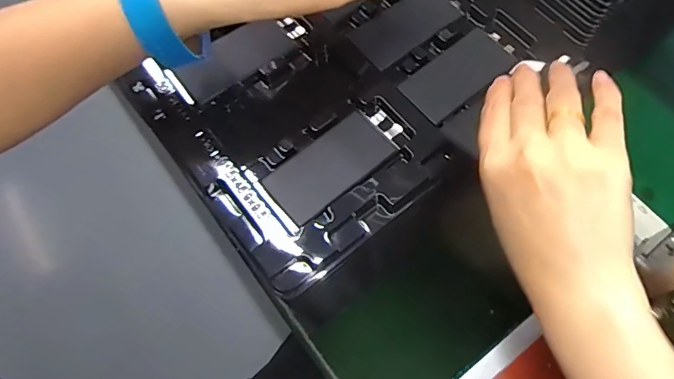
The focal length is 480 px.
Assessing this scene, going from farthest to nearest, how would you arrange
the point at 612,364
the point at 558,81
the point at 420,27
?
the point at 420,27 → the point at 558,81 → the point at 612,364

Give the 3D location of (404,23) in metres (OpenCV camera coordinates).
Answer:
(0.053, -0.129, 0.363)

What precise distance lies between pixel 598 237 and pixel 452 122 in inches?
5.39

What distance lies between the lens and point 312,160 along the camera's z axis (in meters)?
0.32

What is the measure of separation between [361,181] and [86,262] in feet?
1.87

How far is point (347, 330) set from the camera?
0.44 meters

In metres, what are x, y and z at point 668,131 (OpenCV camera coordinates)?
(0.358, -0.062, 0.480)

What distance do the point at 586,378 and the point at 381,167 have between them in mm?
168

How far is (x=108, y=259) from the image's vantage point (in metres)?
0.76

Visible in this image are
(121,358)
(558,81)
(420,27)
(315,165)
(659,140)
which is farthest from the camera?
(121,358)

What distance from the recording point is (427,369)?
408 mm

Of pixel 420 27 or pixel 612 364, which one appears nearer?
pixel 612 364

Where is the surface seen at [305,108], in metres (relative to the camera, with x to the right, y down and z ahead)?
(-0.026, -0.073, 0.430)

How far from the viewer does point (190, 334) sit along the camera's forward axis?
89.1 cm

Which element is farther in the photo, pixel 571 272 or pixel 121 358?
pixel 121 358

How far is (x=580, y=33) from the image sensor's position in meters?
0.36

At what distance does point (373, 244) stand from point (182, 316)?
0.56 meters

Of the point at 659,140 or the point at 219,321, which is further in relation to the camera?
the point at 219,321

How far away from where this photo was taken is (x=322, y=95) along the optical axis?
43.1cm

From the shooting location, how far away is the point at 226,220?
323mm

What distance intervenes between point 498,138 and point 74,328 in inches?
29.10

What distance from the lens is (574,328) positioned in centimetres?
21.9

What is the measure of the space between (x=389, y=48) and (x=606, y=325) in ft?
0.77
